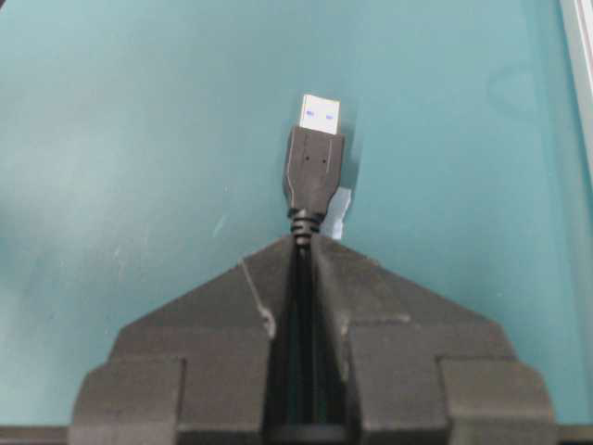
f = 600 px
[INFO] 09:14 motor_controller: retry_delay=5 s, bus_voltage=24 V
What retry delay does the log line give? The retry delay is 5 s.
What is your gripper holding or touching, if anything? A dark USB cable
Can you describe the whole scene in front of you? I see a smooth teal surface with a dark cable ending in a USB connector lying in the middle. My two dark gripper fingers come in from the bottom of the view and meet near the connector. A pale strip runs along the right edge.
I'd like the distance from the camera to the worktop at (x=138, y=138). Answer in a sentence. It's roughly 6.6 in from the lens.
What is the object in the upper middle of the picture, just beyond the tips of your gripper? It is a USB connector with a dark grey casing and a metal end.
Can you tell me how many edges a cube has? A cube has twelve edges.
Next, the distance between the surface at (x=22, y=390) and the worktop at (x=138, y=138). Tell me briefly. Best guess: 2.8 in.
